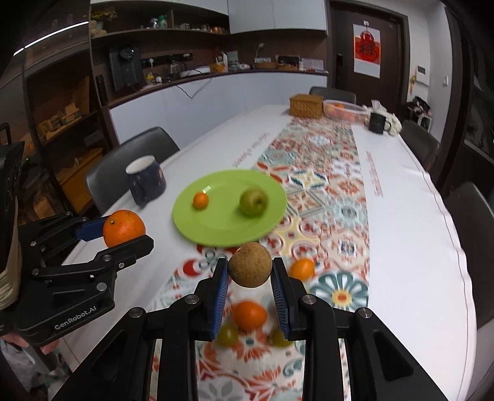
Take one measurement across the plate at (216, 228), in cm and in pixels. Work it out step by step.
Actual span: about 21.6 cm
Opposite edges: (172, 218), (286, 198)
Apparent span = sqrt((286 - 172)^2 + (218 - 198)^2) = 116 px
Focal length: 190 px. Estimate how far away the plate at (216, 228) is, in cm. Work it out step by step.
Distance from the camera = focal length * actual span / apparent span = 190 * 21.6 / 116 = 35.4 cm
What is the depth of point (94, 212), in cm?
88.3
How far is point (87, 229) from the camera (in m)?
0.128
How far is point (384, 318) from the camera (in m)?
0.184
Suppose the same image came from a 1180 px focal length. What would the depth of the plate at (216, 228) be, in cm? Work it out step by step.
Distance from the camera = focal length * actual span / apparent span = 1180 * 21.6 / 116 = 219.7 cm
